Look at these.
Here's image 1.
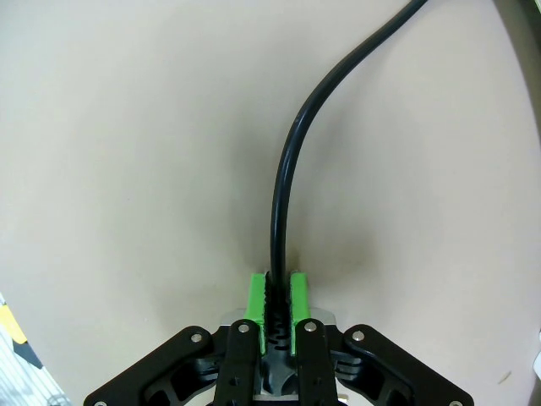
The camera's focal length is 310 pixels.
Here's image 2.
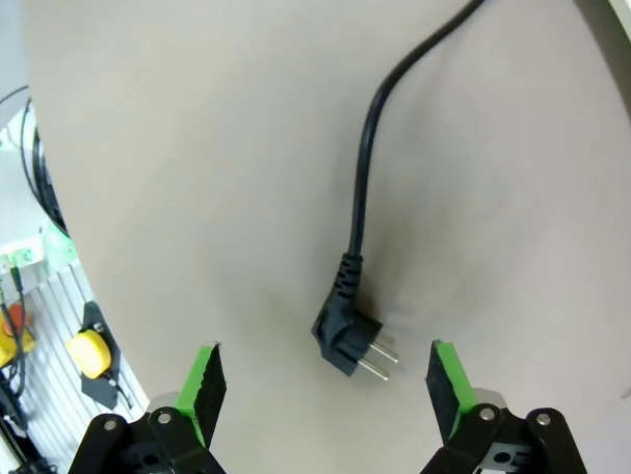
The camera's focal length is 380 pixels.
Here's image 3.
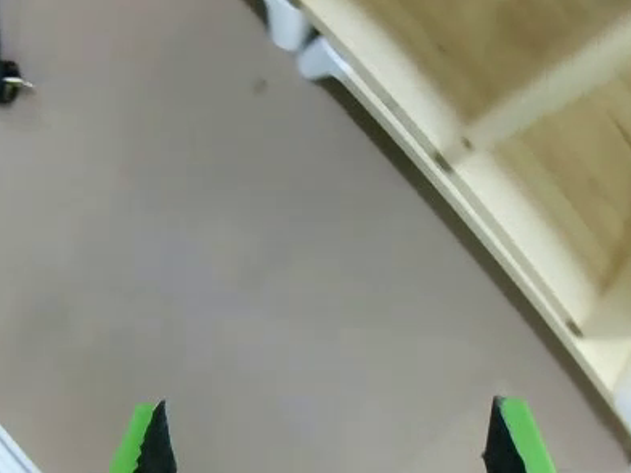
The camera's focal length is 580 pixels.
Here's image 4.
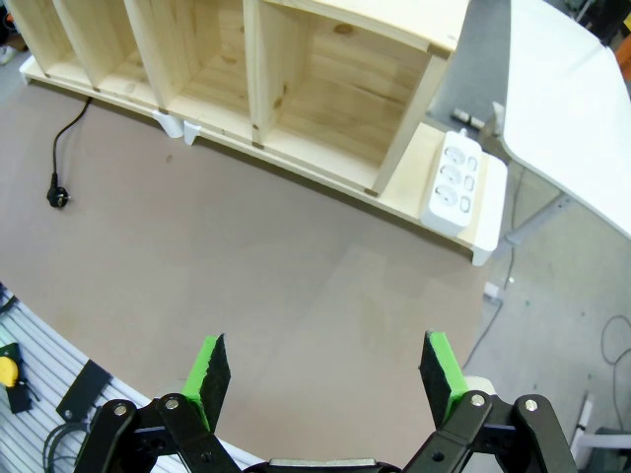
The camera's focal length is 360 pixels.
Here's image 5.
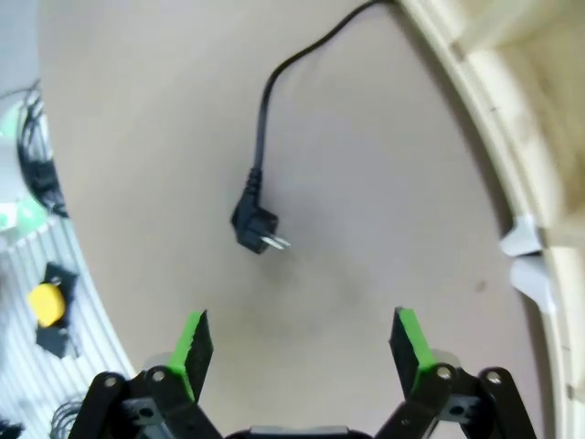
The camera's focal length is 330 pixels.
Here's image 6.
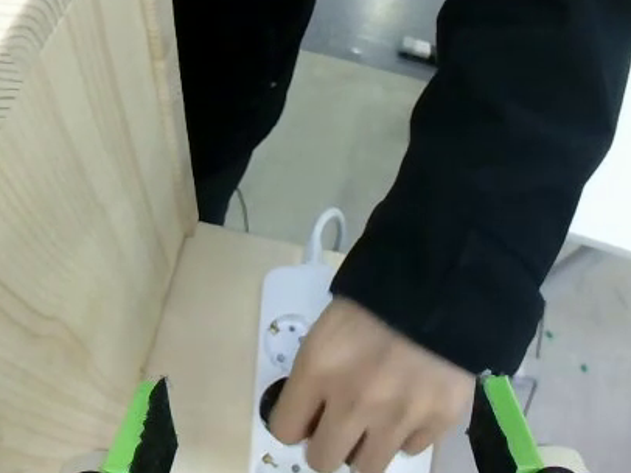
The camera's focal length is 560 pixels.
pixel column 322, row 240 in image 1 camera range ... 154 mm
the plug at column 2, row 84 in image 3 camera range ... 423 mm
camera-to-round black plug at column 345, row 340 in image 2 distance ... 199 mm
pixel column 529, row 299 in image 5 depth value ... 300 mm
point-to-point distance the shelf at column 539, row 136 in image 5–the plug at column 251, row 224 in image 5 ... 273 mm
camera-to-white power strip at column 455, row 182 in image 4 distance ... 519 mm
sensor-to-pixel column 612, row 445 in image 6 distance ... 1329 mm
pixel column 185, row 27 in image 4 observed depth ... 469 mm
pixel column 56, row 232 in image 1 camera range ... 152 mm
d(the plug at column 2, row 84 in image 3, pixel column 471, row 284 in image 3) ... 452 mm
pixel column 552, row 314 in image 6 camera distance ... 1460 mm
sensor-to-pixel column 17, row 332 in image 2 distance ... 414 mm
